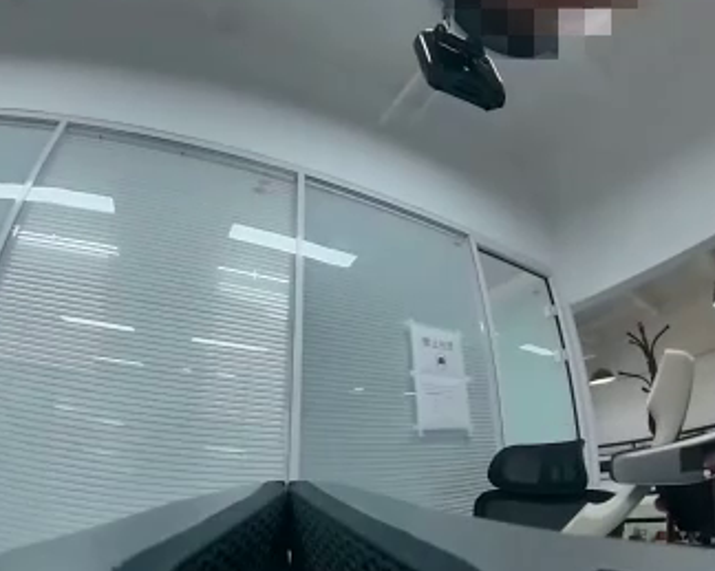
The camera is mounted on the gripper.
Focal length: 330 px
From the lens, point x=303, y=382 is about 111.4 cm away.
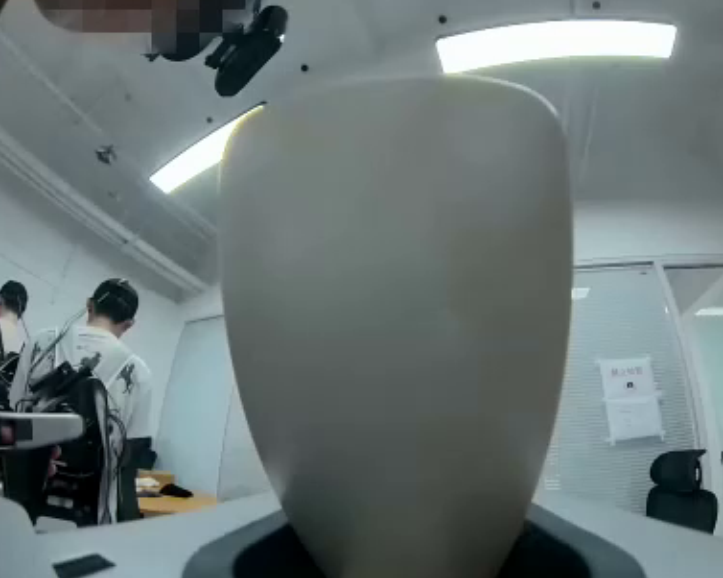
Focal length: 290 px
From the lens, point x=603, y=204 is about 176.4 cm away.
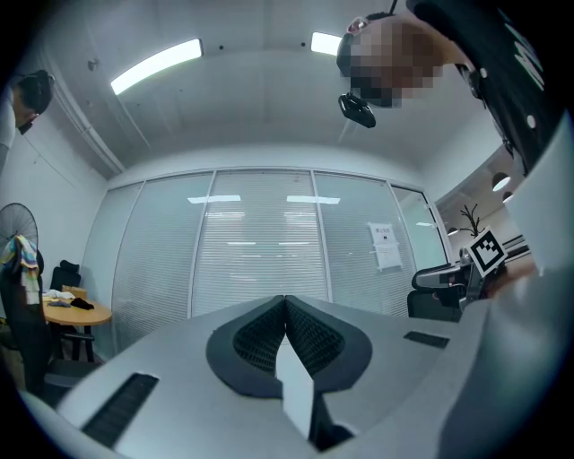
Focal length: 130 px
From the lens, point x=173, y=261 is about 97.6 cm away.
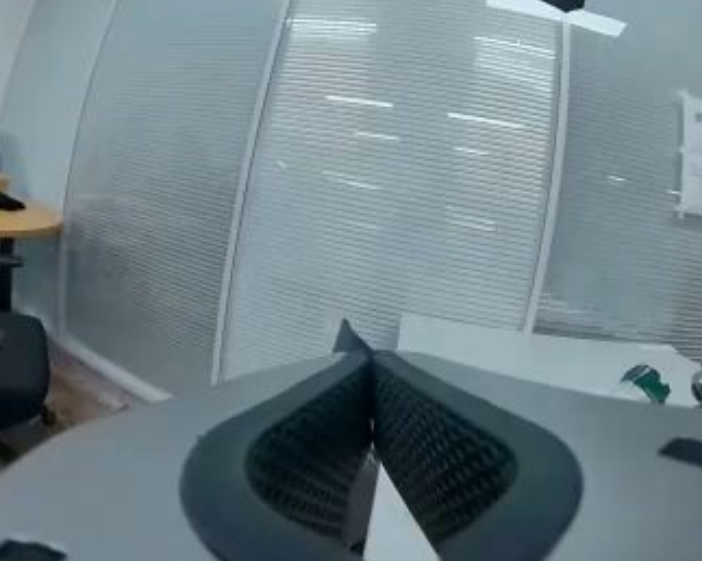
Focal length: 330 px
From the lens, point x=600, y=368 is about 80.7 cm away.
